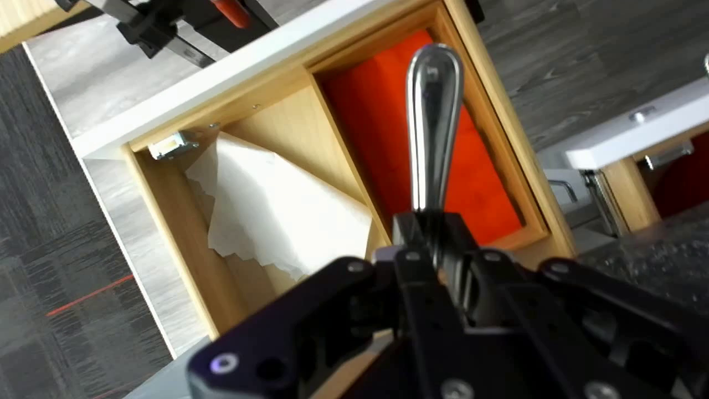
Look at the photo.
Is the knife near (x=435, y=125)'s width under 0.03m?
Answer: Yes.
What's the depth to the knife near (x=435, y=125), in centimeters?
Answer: 15.6
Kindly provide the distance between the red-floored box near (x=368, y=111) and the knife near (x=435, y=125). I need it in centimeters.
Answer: 31.9
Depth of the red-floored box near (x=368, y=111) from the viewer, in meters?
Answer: 0.466
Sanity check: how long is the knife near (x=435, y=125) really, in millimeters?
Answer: 64
